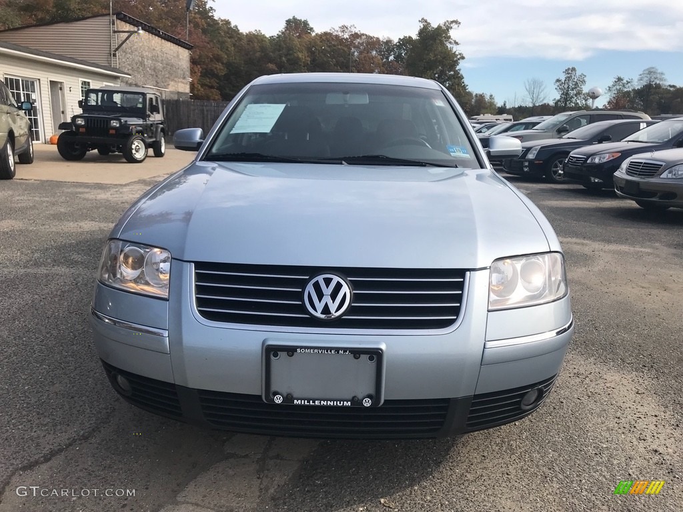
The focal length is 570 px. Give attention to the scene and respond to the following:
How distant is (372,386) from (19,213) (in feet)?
22.8

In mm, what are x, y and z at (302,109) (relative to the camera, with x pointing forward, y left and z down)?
(3293, 226, -849)

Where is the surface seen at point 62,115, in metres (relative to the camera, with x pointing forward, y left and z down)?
(21.17, 10.40, -5.26)

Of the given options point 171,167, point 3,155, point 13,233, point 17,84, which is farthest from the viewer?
point 17,84

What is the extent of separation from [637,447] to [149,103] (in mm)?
15037

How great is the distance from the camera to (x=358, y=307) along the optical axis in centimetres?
183

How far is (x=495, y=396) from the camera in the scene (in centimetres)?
194

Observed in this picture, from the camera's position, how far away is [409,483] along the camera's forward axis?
2107 millimetres

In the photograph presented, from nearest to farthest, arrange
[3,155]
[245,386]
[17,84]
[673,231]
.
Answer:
1. [245,386]
2. [673,231]
3. [3,155]
4. [17,84]

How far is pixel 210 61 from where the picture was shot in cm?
4694

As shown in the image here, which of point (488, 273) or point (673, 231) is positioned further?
point (673, 231)

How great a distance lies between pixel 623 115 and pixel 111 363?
53.5 feet

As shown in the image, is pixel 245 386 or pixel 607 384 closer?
pixel 245 386

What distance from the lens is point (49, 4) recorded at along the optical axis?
120 feet

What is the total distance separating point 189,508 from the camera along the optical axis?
194 cm

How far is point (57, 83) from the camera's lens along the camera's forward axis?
20.8 m

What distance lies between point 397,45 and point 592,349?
265 ft

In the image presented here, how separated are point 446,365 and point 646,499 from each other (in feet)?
3.18

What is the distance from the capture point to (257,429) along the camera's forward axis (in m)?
1.90

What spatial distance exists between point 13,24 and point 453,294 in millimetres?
40867

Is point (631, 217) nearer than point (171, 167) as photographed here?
Yes

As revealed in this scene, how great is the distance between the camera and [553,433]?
2.48 m

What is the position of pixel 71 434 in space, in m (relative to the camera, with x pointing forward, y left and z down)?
(2.37, 1.13, 0.75)
